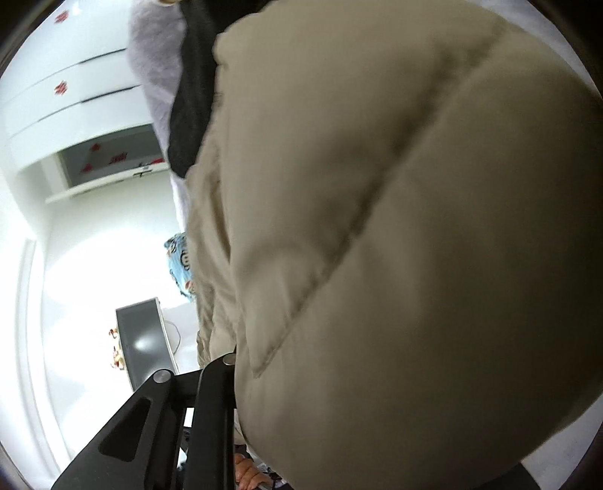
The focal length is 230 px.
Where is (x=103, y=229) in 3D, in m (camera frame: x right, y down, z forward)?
(-1.798, -0.259, 1.583)

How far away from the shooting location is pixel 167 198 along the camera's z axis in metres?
2.075

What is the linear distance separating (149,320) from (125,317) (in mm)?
219

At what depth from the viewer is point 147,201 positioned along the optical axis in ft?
6.337

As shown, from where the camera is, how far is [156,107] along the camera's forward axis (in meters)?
0.518

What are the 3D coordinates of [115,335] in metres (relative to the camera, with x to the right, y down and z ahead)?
(-1.363, 0.588, 1.269)

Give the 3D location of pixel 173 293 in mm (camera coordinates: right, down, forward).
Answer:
(-968, 288, 1632)

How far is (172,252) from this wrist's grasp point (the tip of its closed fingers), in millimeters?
813

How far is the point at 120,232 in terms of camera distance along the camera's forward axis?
165.1cm

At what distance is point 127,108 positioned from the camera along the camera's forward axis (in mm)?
1096

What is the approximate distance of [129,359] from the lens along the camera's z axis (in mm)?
1229

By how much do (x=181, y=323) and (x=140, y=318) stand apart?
0.332 metres

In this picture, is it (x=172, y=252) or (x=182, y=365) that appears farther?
(x=182, y=365)

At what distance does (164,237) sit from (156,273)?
1.205 ft

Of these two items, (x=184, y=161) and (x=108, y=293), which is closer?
(x=184, y=161)

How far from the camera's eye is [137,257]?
1639 millimetres

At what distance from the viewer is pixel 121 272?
1.514 metres

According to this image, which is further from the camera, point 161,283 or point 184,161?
point 161,283

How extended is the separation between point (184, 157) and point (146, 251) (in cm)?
177.5

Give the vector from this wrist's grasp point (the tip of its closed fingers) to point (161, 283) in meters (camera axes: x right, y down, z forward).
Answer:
(-1.086, 0.172, 1.499)

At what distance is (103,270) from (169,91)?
172.1 centimetres

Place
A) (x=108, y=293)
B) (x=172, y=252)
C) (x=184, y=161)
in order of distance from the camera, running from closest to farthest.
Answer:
(x=184, y=161) < (x=172, y=252) < (x=108, y=293)

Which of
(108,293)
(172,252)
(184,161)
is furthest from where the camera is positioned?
(108,293)

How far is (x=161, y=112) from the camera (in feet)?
1.685

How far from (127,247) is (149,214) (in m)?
0.417

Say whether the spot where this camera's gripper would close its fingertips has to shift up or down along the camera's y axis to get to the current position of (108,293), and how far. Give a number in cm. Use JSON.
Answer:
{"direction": "down", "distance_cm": 25.4}
